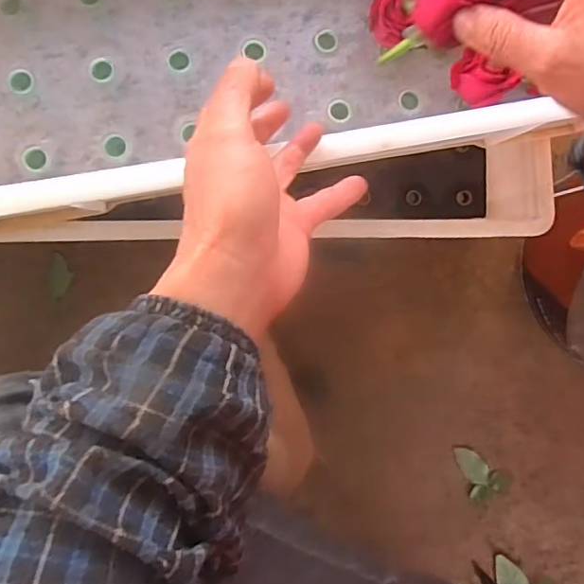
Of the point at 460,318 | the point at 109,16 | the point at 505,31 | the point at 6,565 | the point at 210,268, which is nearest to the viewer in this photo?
the point at 6,565

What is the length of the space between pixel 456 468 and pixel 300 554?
421 mm

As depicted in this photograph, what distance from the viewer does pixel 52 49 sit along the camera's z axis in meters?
0.391

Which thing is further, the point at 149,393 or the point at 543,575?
the point at 543,575

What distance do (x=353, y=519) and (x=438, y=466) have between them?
11.7 cm

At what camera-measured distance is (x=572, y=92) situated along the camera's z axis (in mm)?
232

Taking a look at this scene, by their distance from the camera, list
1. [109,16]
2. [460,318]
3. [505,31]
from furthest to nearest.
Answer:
1. [460,318]
2. [109,16]
3. [505,31]

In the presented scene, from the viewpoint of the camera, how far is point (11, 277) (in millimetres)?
628

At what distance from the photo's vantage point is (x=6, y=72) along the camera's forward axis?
1.293ft

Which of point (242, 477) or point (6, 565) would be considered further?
point (242, 477)

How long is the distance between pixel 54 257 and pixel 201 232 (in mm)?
468

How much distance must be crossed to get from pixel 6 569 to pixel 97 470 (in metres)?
0.034

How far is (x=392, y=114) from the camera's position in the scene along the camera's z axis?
412 mm

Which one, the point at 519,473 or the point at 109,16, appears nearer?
the point at 109,16

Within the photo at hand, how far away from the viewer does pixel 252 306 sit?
22.3cm

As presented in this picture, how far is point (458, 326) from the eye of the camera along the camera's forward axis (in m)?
0.657

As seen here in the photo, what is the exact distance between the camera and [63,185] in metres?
0.384

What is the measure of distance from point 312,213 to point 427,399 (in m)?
0.441

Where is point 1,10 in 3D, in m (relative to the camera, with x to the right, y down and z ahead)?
(-0.214, -0.207, 0.389)

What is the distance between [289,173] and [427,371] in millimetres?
422

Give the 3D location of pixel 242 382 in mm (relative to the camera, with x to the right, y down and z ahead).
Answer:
(-18, 33, 214)

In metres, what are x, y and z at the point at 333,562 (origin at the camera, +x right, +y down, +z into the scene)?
(0.024, 0.147, 0.327)

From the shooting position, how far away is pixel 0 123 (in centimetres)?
39.4
